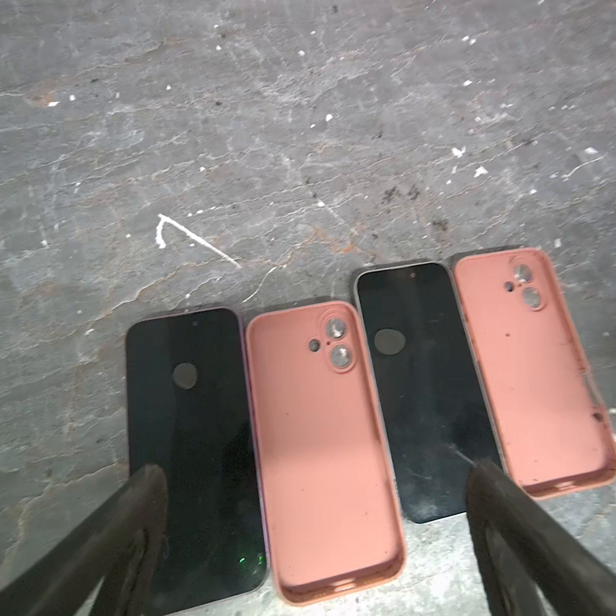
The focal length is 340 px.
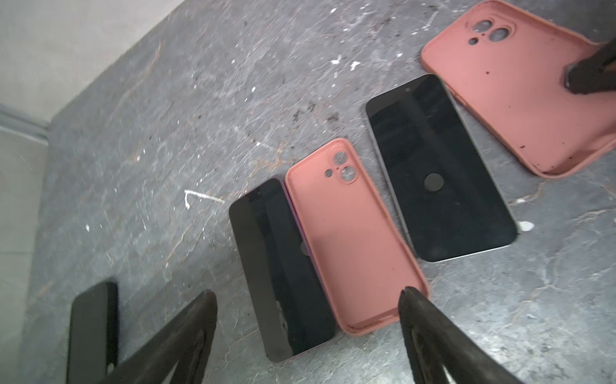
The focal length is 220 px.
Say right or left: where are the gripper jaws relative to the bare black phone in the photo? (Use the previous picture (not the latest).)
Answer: Left
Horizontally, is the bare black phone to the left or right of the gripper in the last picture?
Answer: Left
